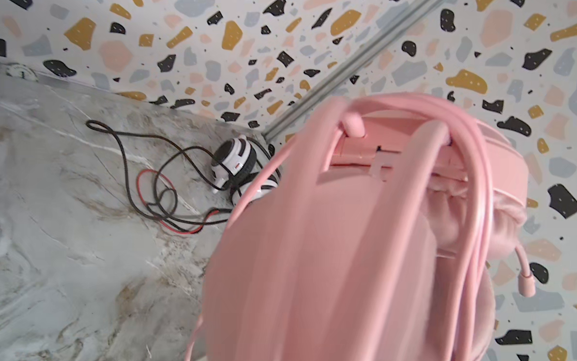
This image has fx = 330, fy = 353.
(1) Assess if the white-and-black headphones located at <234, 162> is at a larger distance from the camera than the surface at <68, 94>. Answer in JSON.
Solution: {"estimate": true}
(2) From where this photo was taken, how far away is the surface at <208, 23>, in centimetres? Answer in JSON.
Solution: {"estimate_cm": 56.4}
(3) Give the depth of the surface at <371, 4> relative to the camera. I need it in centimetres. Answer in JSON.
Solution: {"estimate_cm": 71.7}
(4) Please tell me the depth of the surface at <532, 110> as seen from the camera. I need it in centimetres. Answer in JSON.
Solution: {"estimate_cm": 69.8}
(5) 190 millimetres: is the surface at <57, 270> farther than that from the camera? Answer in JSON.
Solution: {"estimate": true}
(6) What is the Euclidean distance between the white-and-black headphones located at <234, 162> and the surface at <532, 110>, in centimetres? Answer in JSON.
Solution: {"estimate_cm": 57.4}
